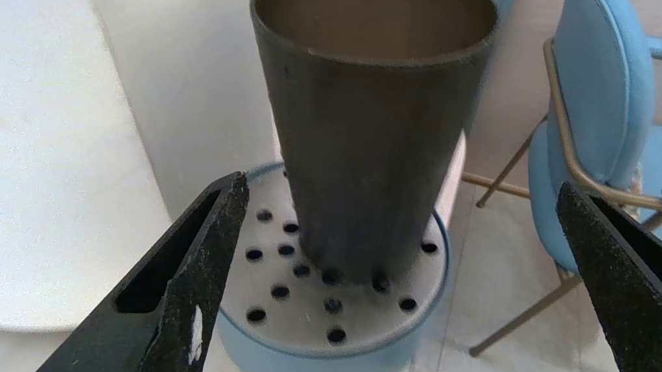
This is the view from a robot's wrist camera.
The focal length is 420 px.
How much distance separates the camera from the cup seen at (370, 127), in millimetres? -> 129
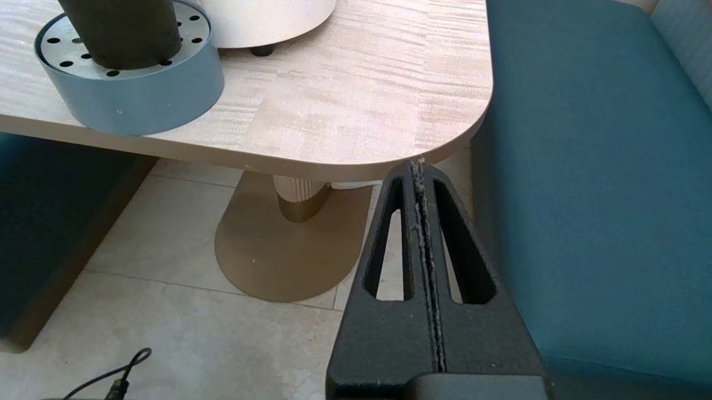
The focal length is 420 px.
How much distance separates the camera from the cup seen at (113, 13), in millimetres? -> 266
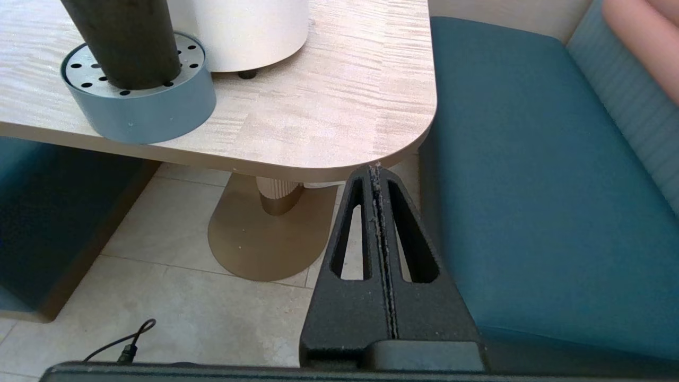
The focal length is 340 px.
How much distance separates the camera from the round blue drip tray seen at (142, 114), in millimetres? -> 293
